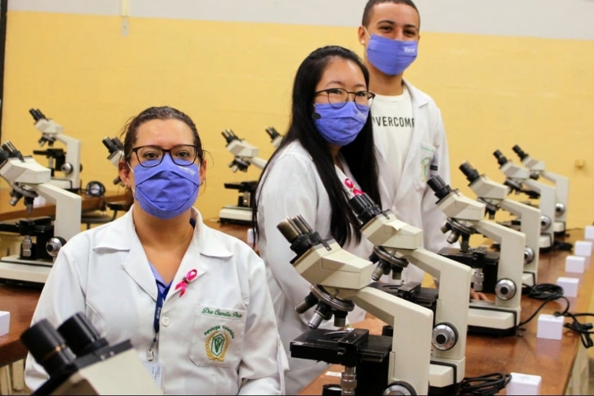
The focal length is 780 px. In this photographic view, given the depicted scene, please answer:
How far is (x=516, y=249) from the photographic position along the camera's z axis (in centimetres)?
240

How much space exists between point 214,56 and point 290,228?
4493mm

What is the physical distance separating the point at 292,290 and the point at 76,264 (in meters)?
0.67

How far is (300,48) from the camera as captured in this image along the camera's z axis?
563cm

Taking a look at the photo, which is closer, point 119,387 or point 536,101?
point 119,387

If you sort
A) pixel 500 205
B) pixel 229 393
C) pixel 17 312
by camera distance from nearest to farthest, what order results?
pixel 229 393 < pixel 17 312 < pixel 500 205

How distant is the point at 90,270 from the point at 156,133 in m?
0.34

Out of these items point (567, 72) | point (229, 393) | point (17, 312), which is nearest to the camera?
point (229, 393)

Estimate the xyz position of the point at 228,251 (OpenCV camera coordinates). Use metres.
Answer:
(-0.15, 0.12, 1.75)

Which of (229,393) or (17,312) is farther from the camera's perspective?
(17,312)

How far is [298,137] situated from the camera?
229 centimetres

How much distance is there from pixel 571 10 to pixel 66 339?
494 centimetres

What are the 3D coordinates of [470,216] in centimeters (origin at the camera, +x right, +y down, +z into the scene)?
(52, 6, 234)

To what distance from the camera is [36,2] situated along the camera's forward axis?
6.10 m

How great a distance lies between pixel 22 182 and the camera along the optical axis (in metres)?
2.87

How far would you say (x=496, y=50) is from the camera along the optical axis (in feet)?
17.3

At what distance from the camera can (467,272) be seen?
1.84 m

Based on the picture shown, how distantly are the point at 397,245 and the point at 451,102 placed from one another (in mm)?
3741

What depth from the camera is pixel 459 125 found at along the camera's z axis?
5359 millimetres

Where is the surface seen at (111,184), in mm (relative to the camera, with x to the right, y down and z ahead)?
(-1427, -105, 5992)

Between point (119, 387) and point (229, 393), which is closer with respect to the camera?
point (119, 387)

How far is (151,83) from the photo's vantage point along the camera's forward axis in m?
5.90

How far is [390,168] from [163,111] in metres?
1.28
